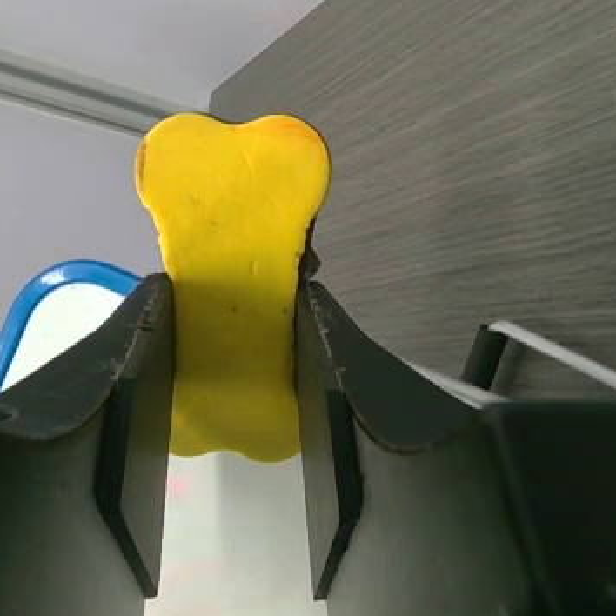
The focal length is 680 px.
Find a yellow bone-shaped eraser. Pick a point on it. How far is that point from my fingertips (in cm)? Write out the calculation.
Where the fingertips would meet: pixel (238, 300), depth ≈ 14.9 cm
Yellow bone-shaped eraser: pixel (232, 192), depth ≈ 12.9 cm
Forward = object depth - fingertip depth = 12.9 - 14.9 = -2.0 cm
Right of the fingertips ≈ -0.1 cm
Down from the fingertips ≈ -2.3 cm
Distance = sqrt(forward^2 + right^2 + down^2) = sqrt((-2.0)^2 + (-0.1)^2 + (-2.3)^2) = 3.0 cm
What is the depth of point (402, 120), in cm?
31.8
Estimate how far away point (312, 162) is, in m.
0.127
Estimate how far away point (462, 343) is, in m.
0.255
